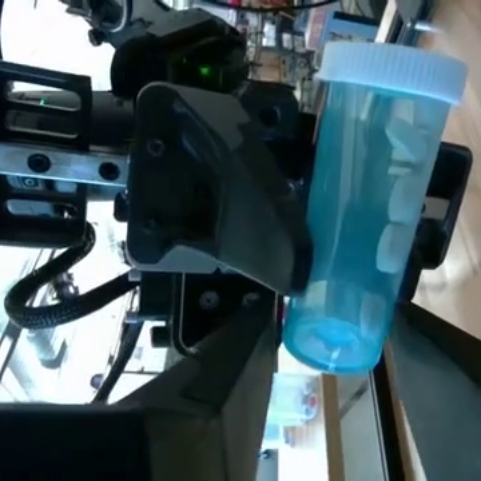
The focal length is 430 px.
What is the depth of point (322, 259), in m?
0.09
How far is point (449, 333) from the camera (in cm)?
8.3
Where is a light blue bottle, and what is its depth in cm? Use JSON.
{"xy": [396, 82], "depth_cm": 7.4}
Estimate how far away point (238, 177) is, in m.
0.10
